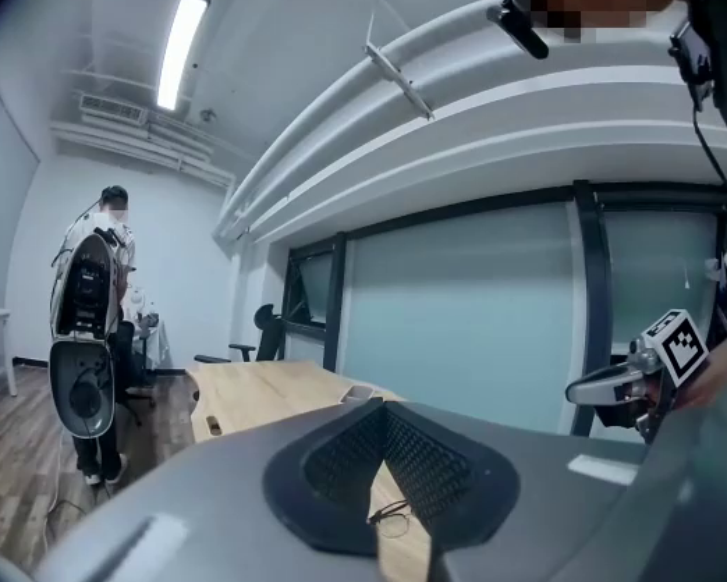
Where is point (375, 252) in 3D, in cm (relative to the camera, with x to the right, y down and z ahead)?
(9.3, -31.0, 167.8)

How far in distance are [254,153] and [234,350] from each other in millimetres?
2813

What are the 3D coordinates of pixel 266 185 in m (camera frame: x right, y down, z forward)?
(-0.953, -1.026, 1.867)

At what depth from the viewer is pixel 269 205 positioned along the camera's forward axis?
6.023 ft

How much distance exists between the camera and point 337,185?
4.902ft

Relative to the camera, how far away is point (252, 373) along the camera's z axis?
1023 millimetres

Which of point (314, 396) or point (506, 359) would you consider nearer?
point (314, 396)

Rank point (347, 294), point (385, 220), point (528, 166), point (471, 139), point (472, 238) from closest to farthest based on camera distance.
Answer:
point (528, 166), point (471, 139), point (472, 238), point (385, 220), point (347, 294)

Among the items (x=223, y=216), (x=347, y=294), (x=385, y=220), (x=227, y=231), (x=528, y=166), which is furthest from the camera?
(x=227, y=231)

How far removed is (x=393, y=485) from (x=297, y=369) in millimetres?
985

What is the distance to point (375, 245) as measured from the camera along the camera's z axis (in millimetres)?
1689

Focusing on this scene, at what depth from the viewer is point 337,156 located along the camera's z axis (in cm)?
115.7

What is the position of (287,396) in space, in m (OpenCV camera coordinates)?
(-0.324, 0.438, 0.807)

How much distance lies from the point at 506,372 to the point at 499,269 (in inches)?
22.02

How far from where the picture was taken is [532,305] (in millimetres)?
869

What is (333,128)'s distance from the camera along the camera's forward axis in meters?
1.067

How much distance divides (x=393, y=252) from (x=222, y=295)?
269.6cm

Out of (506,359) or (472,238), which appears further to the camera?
(472,238)

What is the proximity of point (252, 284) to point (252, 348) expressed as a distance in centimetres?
108.1

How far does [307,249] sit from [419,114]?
5.816 feet

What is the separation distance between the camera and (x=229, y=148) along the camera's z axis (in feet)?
7.924

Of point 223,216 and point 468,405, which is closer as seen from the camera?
point 468,405

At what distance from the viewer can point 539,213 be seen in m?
0.883
